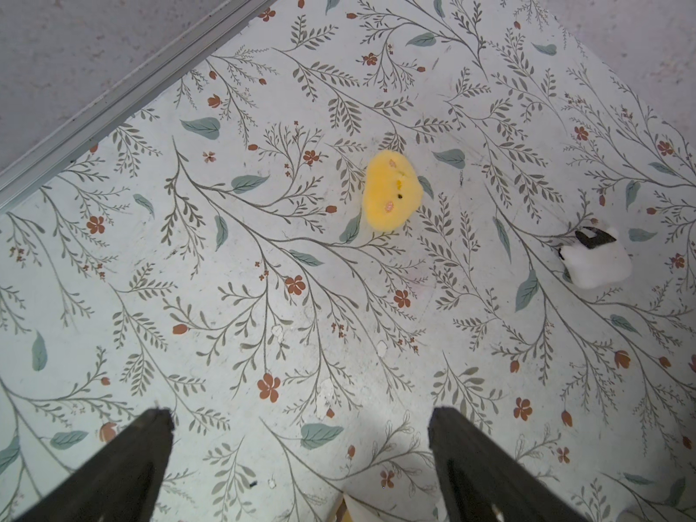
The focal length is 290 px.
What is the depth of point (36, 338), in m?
0.210
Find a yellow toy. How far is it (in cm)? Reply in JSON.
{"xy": [393, 191], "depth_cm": 22.7}
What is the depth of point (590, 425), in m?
0.237
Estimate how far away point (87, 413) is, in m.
0.205
